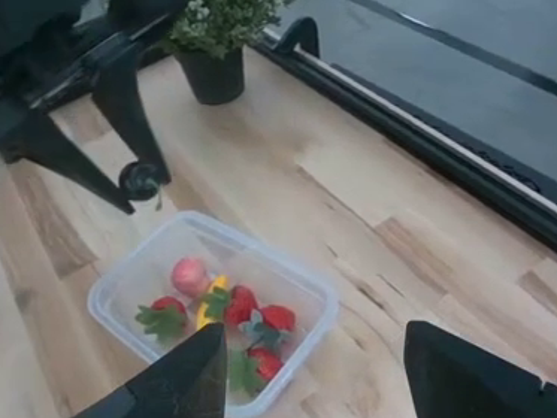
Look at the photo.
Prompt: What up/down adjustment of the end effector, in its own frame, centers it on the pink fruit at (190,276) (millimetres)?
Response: 103 down

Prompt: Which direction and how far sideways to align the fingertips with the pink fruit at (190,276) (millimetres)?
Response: 78 to the left

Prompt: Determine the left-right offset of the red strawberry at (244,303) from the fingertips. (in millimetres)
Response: 32 to the left

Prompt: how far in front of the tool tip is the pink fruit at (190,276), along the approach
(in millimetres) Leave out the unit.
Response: 278

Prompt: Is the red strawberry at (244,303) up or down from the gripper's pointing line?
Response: down

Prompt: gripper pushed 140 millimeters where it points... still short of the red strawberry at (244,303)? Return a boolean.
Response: True

